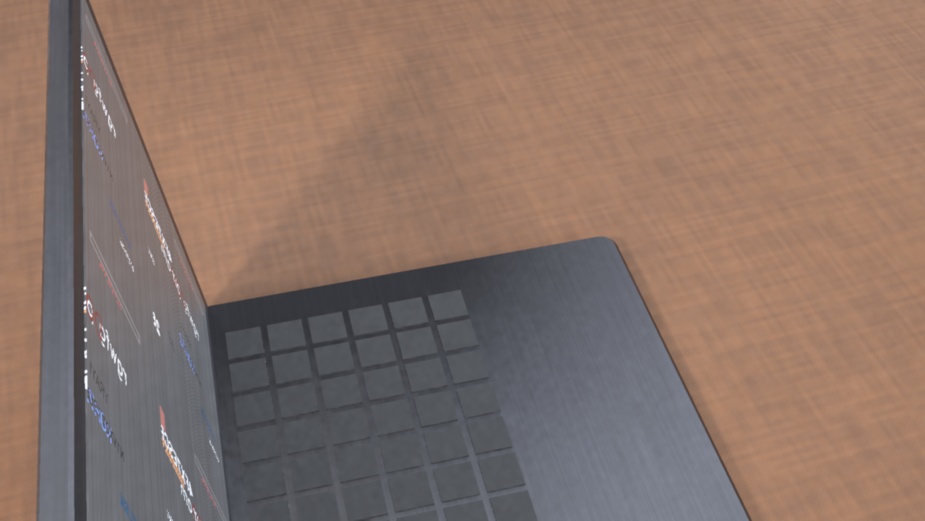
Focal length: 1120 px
- What's the z-distance of the surface at (x=394, y=287) from the camera? Answer in millimetres.
- approx. 532 mm
- ok so the surface at (x=152, y=107) and the surface at (x=438, y=330), which one is further away from the camera in this shot
- the surface at (x=152, y=107)
- So how far away from us is the surface at (x=543, y=74) in this picture? Answer in millimetres.
- approx. 671 mm
- Could you tell me how far apart the surface at (x=157, y=509) and the surface at (x=394, y=287) really are? Answer in millimetres.
- approx. 233 mm
- Depth reading at the surface at (x=61, y=484)? Answer in millimetres.
- approx. 239 mm
- From the camera, how far is the surface at (x=157, y=509)? Answer in millimetres.
- approx. 313 mm
- What's the z-distance of the surface at (x=238, y=429) from the camera? Answer in millimetres.
- approx. 475 mm
- Work out how far the surface at (x=543, y=74) is from the surface at (x=152, y=107). Answer in millimetres.
- approx. 231 mm
